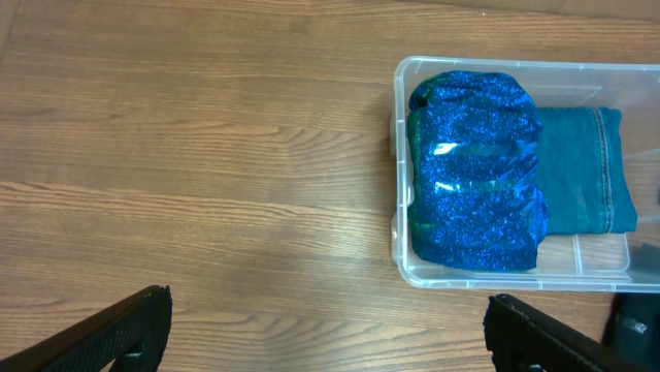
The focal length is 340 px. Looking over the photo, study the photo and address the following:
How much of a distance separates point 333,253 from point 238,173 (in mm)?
192

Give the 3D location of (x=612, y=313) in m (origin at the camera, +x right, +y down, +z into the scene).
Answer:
(0.412, 0.186, 0.488)

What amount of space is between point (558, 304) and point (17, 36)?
0.973 meters

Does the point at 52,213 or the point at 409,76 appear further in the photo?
the point at 52,213

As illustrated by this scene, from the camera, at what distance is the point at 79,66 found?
1.824 feet

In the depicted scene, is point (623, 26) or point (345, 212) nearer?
point (345, 212)

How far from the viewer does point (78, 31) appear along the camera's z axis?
1.870 feet

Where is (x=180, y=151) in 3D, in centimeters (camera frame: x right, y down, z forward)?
(-23.9, -5.7, 52.8)

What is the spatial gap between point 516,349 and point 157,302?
0.093 meters

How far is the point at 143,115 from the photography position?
21.24 inches

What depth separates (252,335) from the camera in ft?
1.549

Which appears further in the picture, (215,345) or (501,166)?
(215,345)

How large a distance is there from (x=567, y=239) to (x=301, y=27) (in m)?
0.547

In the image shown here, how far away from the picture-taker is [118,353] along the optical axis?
7.3cm

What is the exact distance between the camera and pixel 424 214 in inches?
16.15

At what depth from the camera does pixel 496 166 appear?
0.404m

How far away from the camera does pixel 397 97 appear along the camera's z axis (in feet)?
1.341

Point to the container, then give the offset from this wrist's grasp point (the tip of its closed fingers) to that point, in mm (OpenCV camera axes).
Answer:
[402,186], offset (84, -35, 300)
